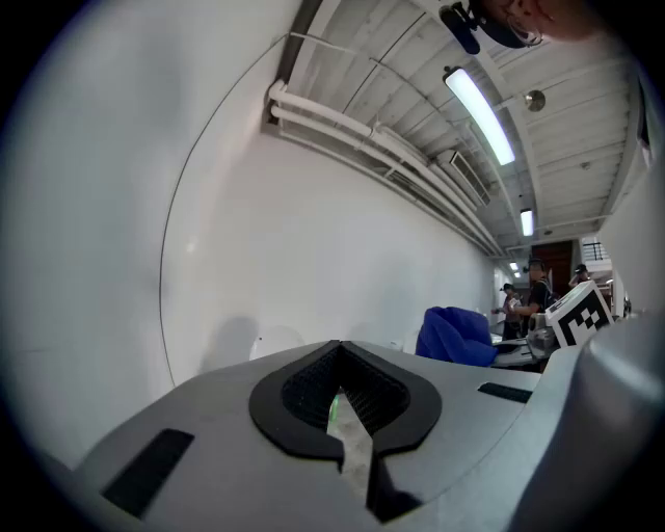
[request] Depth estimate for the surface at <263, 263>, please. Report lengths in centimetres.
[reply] about 125.7 centimetres
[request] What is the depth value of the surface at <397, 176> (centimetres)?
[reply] about 184.6 centimetres
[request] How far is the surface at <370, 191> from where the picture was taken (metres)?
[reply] about 1.830 metres
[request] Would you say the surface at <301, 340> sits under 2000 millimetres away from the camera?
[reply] yes
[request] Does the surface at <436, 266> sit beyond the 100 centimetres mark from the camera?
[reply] yes
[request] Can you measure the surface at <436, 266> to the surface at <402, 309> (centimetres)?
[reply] about 106.1 centimetres
